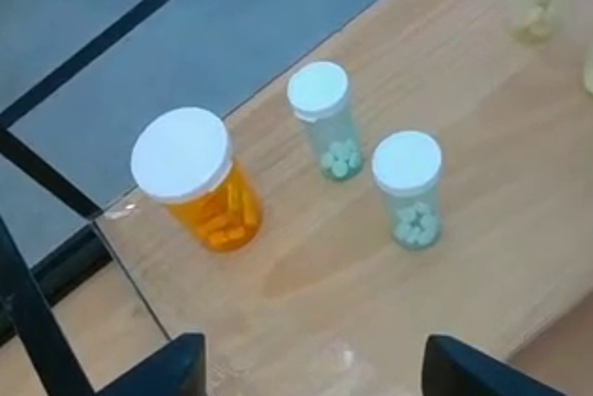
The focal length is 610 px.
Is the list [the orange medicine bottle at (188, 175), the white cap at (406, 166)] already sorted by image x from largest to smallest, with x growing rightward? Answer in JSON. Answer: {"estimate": "no"}
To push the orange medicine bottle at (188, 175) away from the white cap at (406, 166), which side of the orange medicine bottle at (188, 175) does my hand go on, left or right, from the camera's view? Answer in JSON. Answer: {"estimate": "right"}
